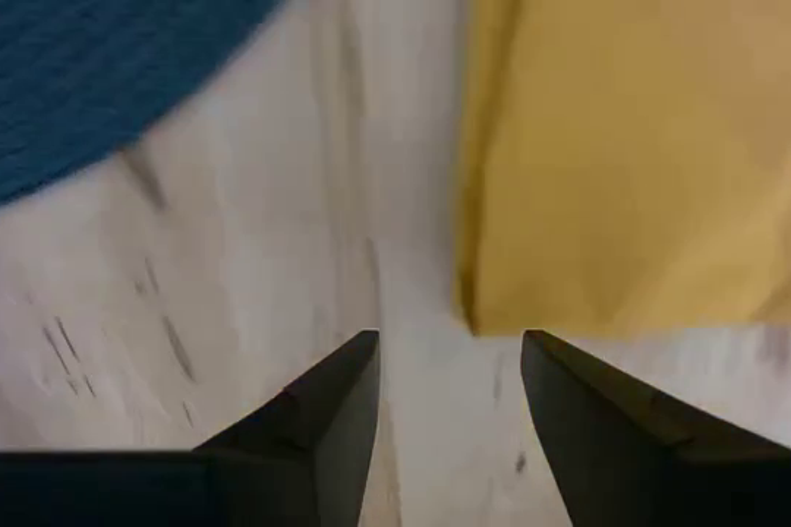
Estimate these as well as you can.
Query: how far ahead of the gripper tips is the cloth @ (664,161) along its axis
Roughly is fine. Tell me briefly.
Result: Approximately 5cm.
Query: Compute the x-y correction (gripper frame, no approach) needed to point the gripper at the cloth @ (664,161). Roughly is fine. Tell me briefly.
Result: Move 7cm right and 4cm up.
